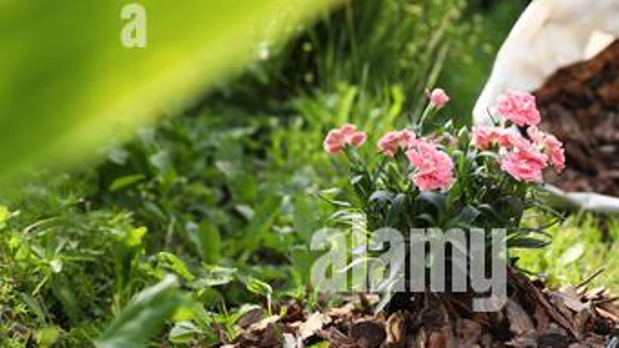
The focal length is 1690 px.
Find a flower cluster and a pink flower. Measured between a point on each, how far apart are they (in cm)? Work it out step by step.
Flower cluster: at (452, 165), depth: about 137.0 cm
Pink flower: at (431, 165), depth: about 132.8 cm
Offset in the image plane: about 1.9 cm
Depth offset = 137.0 - 132.8 = 4.2 cm
Total distance = sqrt(offset in the image plane^2 + depth offset^2) = sqrt(1.9^2 + 4.2^2) = 4.6 cm
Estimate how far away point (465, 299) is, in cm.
138.8
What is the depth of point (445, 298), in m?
1.38
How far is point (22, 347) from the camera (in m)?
1.49
